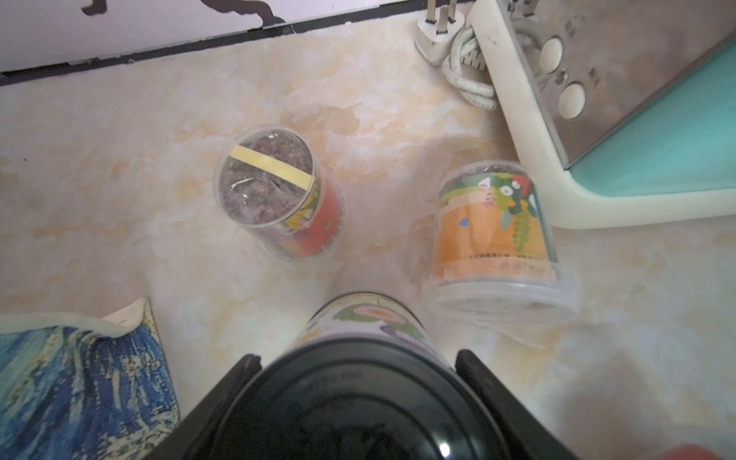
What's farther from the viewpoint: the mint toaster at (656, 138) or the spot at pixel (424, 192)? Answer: the spot at pixel (424, 192)
